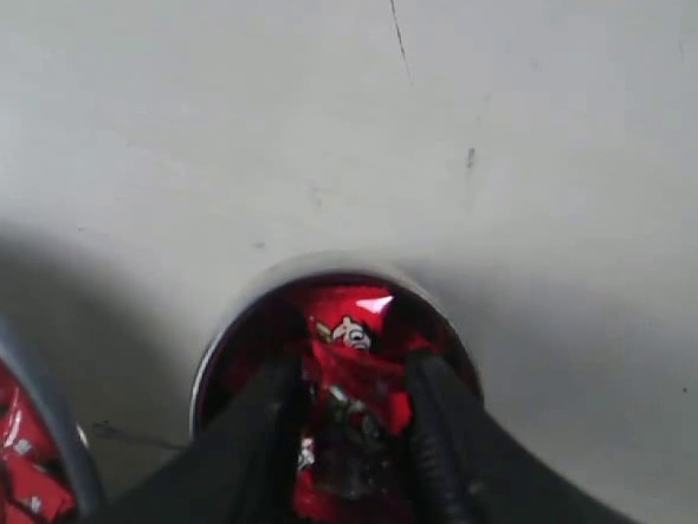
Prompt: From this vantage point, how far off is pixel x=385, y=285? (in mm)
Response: about 136 mm

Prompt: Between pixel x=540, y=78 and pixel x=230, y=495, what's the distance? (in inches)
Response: about 7.5 in

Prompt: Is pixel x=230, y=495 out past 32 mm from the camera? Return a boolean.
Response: true

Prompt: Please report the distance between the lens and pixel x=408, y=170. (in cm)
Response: about 20.8 cm

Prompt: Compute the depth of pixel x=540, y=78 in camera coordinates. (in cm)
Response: about 21.1 cm

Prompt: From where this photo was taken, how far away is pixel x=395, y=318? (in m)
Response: about 0.143 m

